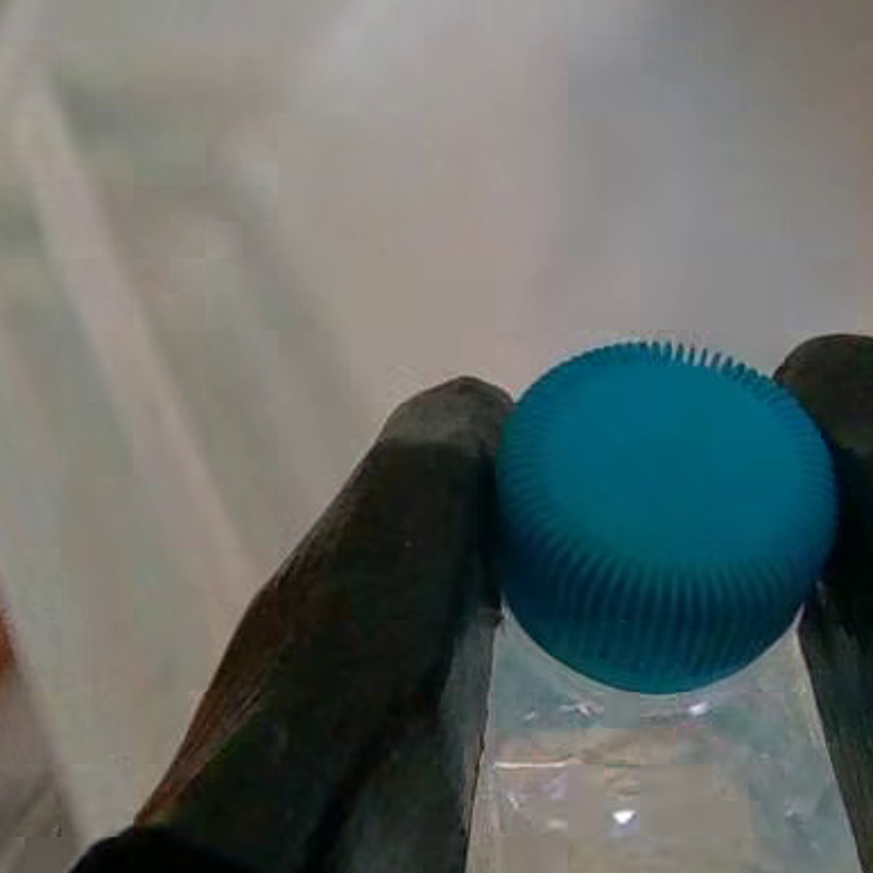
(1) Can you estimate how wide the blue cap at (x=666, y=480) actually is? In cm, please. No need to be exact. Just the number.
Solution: 3
